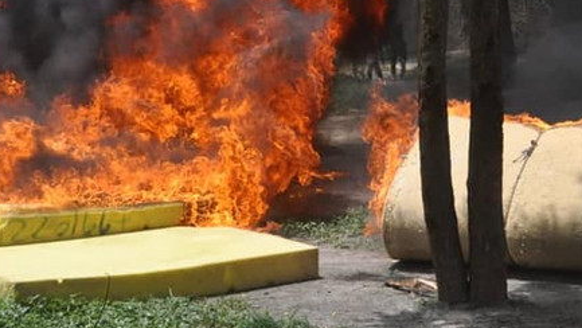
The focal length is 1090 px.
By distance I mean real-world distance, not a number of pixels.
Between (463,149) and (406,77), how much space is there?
15840 millimetres

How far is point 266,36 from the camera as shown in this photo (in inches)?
403

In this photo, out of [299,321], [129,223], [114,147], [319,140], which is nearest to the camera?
[299,321]

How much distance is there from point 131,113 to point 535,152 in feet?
14.4

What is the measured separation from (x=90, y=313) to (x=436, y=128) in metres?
2.20

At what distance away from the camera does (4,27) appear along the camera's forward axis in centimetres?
1130

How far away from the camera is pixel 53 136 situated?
10114 millimetres

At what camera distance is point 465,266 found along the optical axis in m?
6.65

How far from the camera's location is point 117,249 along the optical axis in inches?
301

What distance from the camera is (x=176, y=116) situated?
34.5ft

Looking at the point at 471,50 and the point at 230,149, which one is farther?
the point at 230,149

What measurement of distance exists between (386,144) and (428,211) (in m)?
3.32

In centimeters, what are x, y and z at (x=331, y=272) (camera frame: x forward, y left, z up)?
(779, -29, -77)

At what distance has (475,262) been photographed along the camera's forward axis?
6.26 metres

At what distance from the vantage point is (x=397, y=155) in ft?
28.8

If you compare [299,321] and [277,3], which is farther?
[277,3]

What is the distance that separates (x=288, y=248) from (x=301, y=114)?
9.86 feet

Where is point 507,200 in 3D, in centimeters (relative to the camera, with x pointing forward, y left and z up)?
(731, -146, -25)

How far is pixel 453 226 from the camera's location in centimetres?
634

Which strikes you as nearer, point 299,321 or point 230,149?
point 299,321

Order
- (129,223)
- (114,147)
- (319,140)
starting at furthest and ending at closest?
1. (319,140)
2. (114,147)
3. (129,223)

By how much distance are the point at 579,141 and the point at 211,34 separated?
4270 millimetres

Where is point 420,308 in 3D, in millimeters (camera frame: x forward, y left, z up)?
(6412, -760, -850)
